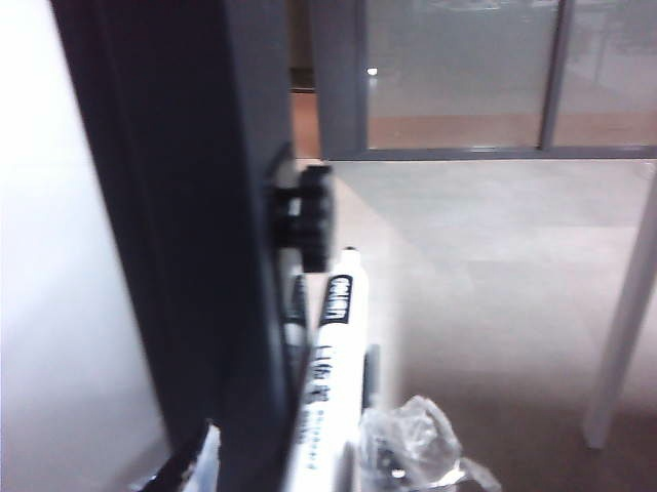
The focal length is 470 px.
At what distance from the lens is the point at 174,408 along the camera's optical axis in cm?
10.8

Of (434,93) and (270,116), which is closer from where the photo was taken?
(270,116)

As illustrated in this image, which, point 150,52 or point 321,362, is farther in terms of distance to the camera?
point 321,362

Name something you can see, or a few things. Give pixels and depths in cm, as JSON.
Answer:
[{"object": "white leg", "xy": [620, 327], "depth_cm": 91.8}, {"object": "marker pen", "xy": [331, 360], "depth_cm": 11.6}, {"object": "black clamp knob", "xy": [302, 216], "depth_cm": 8.7}]

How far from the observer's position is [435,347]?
1305 millimetres

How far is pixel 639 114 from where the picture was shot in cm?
237.4

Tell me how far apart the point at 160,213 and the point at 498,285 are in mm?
1593

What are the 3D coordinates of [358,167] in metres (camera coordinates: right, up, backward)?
(0.136, 0.430, -2.604)

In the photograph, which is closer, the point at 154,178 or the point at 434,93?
the point at 154,178

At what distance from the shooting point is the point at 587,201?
83.37 inches

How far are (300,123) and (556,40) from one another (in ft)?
4.42

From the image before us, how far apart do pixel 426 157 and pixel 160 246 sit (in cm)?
258.3

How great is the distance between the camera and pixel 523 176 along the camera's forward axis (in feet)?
7.85

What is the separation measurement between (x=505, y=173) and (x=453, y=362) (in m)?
1.49

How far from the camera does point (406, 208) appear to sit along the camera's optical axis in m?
2.11

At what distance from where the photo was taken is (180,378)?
10.2 centimetres

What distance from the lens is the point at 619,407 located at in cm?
111.7

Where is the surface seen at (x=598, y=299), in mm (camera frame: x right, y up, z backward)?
(830, -174, -1473)
